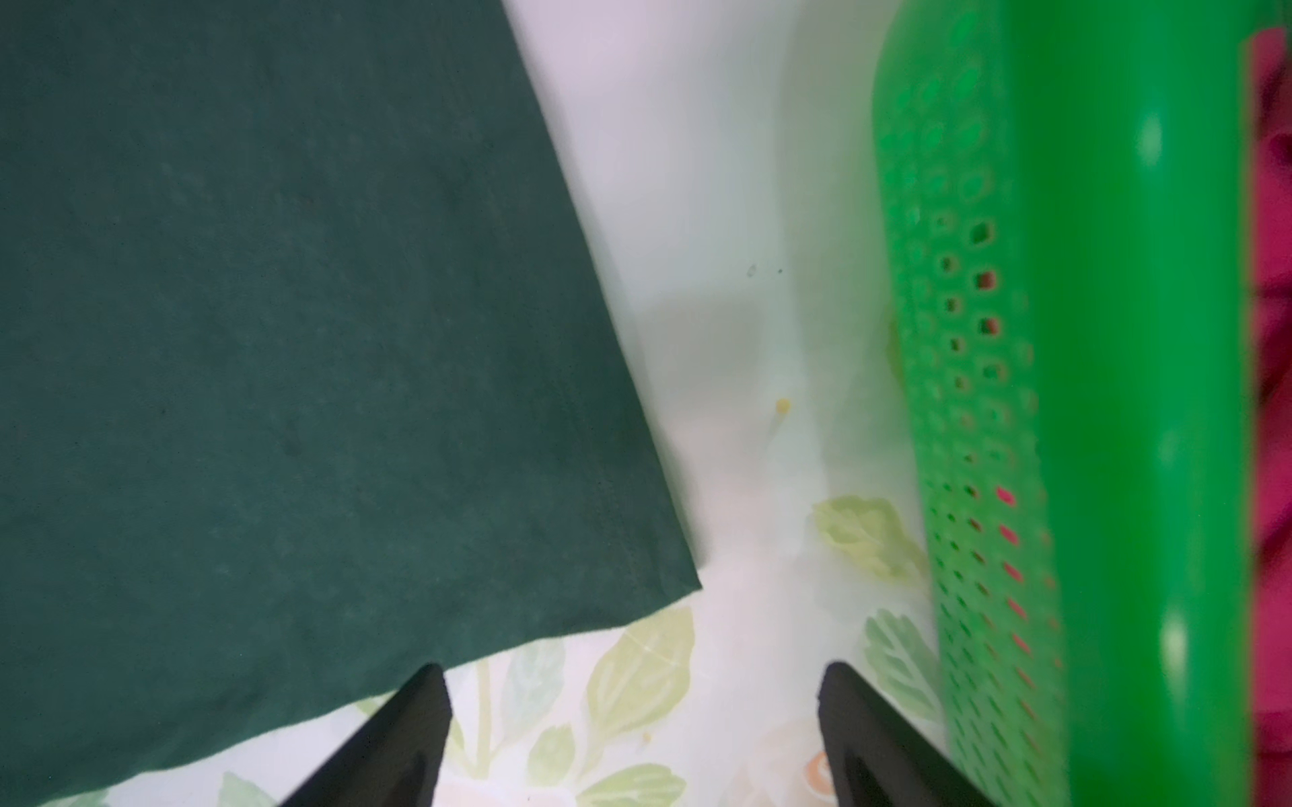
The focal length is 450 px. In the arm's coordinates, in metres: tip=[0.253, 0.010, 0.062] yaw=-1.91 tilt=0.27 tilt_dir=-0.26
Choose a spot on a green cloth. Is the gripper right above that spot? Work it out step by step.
Green cloth: pixel (334, 477)
Going straight down, the gripper lands at: (641, 557)
Error right in the picture ≈ -0.095 m
Error up in the picture ≈ 0.025 m
Picture right, in the arm's axes = (cos(yaw), sin(yaw)) = (cos(-1.91), sin(-1.91)) = (-0.333, -0.943)
Picture up, in the arm's axes = (-sin(yaw), cos(yaw)) = (0.943, -0.333)
Move = error right × picture right + error up × picture up = -0.095 × (-0.333, -0.943) + 0.025 × (0.943, -0.333) = (0.055, 0.081) m
Goal = tip + move = (0.253, 0.010) + (0.055, 0.081) = (0.308, 0.091) m
Length of the move = √(0.055² + 0.081²) = 0.098 m
Lined up (within 0.02 m)? 0.098 ≥ 0.02, so no
